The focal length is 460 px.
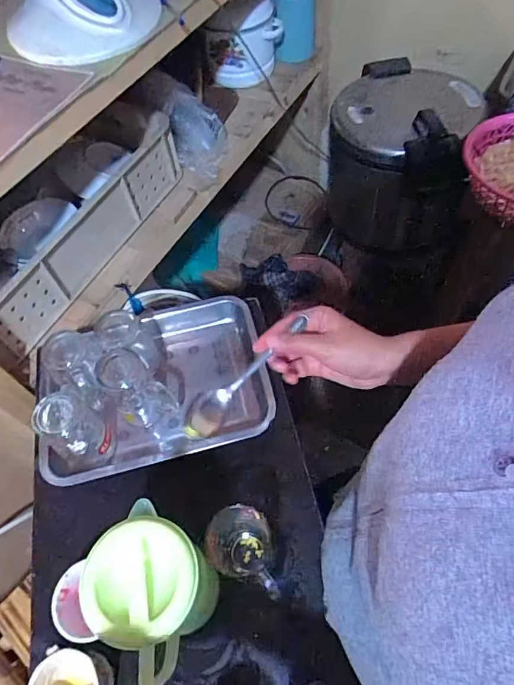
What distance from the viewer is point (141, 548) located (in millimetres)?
444

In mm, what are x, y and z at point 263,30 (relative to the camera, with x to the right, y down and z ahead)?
(18, -809, 1204)

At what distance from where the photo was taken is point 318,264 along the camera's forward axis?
1.455 meters

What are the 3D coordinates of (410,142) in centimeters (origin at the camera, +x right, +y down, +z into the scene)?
(36.5, -47.7, 110.9)

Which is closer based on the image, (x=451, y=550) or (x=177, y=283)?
(x=451, y=550)

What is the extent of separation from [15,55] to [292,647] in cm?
101.1

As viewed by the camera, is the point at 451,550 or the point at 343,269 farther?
the point at 343,269

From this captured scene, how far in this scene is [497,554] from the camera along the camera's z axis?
0.228 metres

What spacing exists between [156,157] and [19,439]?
2.061ft

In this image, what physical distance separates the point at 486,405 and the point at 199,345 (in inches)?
22.65

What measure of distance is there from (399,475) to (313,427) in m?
0.397

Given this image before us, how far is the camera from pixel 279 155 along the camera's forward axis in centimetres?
173.1

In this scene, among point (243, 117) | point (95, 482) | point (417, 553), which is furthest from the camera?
point (243, 117)

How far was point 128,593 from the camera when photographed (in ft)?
1.396

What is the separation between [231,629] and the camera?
58.3cm

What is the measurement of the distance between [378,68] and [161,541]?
52.65 inches

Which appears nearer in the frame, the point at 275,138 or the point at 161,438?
the point at 161,438

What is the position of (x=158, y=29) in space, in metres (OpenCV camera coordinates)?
(-0.168, -0.534, 0.793)

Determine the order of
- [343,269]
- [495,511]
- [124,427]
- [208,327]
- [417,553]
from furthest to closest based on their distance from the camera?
[343,269]
[208,327]
[124,427]
[417,553]
[495,511]

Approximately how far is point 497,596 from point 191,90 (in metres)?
1.247

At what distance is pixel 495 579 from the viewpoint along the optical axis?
0.225 meters

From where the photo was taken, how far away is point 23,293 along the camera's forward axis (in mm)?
816

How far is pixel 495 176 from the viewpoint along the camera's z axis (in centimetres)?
85.3
